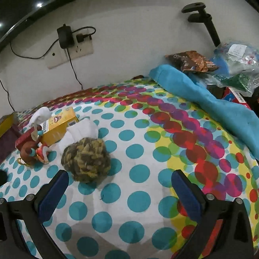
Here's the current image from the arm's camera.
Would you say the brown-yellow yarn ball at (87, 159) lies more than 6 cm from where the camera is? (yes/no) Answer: yes
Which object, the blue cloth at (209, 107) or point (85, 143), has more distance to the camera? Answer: blue cloth at (209, 107)
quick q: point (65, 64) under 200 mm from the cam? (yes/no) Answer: no
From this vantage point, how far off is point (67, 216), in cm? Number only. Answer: 10.3
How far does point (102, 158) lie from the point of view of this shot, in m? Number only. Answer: 0.122
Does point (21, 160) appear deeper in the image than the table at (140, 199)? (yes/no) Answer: yes
